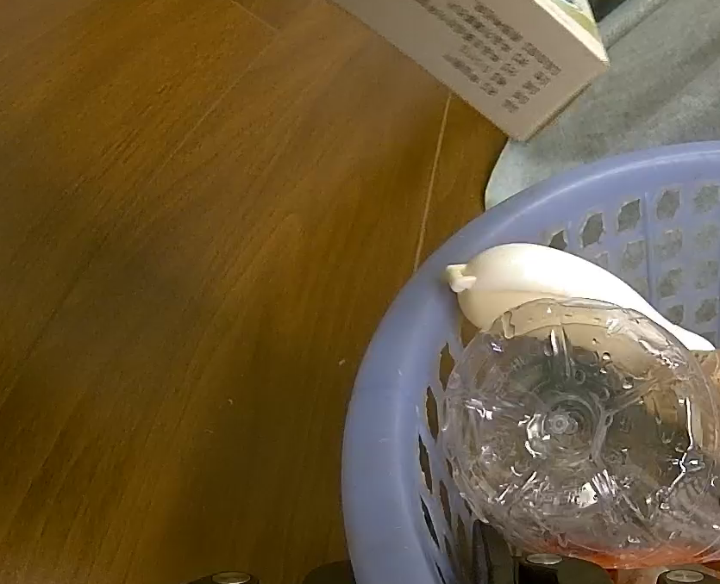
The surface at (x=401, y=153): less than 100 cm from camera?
Yes
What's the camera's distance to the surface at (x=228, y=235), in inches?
It's 10.9 in away.
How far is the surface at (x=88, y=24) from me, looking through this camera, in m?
Roughly 0.303 m from the viewpoint.
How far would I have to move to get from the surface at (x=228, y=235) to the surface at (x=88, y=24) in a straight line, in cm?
Roughly 15.0 cm.
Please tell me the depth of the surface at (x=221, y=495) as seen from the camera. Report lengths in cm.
It's about 20.4 cm away.
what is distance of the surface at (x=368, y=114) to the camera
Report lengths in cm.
Somewhere near 41.4 cm.
